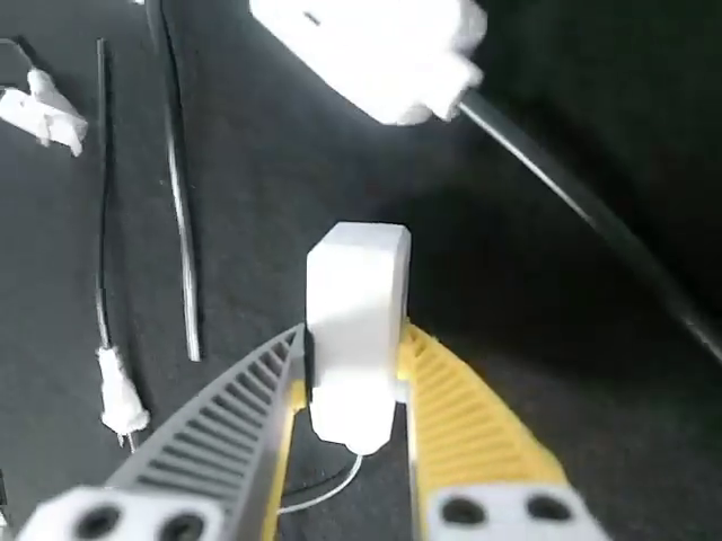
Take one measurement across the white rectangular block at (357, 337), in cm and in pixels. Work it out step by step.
Real size ≈ 2.2 cm
Edge pixels: (310, 334), (398, 341)
Apparent size = √((398 - 310)² + (341 - 334)²) = 88 px
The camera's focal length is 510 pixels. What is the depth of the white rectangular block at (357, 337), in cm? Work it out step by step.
Depth = focal length · real size / apparent size = 510 · 2.2 / 88 = 12.8 cm
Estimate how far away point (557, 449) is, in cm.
14.6
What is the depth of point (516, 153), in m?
0.12
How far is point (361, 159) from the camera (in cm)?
16.3
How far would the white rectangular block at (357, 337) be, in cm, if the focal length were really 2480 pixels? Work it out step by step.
Depth = focal length · real size / apparent size = 2480 · 2.2 / 88 = 62.0 cm
